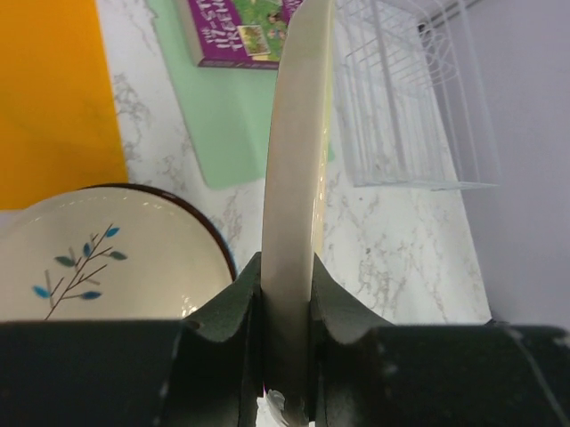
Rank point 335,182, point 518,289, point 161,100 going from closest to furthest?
point 161,100 < point 335,182 < point 518,289

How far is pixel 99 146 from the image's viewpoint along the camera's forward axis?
1.080 feet

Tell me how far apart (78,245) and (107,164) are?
95 mm

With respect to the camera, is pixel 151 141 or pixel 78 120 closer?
pixel 78 120

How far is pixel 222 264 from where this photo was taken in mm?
347

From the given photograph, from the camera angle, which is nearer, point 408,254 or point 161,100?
point 161,100

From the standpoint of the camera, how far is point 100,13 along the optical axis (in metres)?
0.352

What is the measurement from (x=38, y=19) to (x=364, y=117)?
17.95 inches

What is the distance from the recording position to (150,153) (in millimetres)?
360

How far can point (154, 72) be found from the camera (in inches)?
14.85

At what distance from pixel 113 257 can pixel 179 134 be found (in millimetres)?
159

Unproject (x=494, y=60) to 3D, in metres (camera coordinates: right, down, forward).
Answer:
(0.440, -0.331, 0.742)

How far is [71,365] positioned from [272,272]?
0.065 metres

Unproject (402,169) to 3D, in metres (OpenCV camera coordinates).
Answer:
(0.204, -0.083, 0.635)

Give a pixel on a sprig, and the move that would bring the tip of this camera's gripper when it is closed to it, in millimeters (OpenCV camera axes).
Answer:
[119, 256], offset (-140, 16, 139)

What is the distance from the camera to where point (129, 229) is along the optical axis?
29.8cm

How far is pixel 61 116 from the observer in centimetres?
31.3

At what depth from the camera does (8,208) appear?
0.279 m
